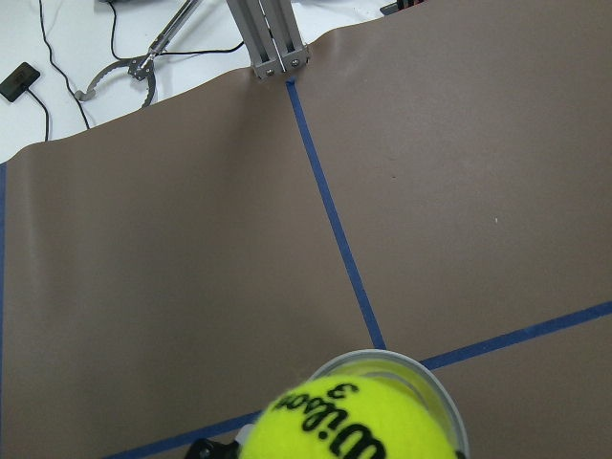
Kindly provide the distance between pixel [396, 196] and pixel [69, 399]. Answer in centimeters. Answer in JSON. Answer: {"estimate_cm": 39.6}
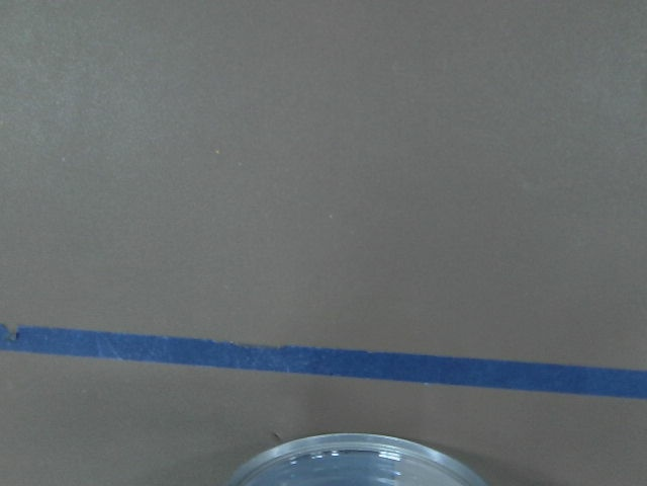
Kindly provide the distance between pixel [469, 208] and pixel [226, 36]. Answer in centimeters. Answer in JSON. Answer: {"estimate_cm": 10.7}
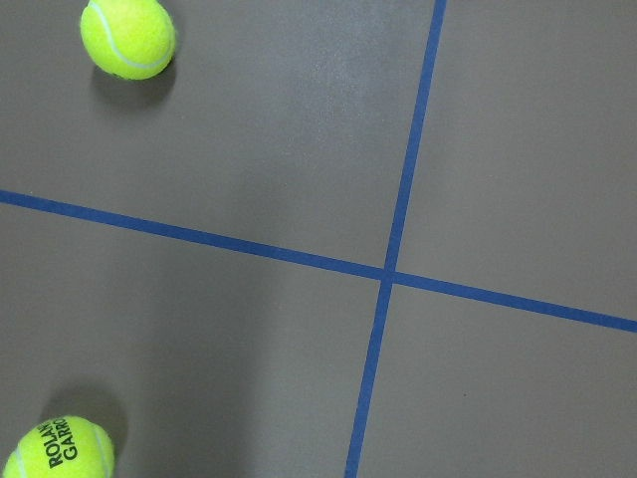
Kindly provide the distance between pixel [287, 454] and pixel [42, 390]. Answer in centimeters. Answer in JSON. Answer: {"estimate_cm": 20.0}
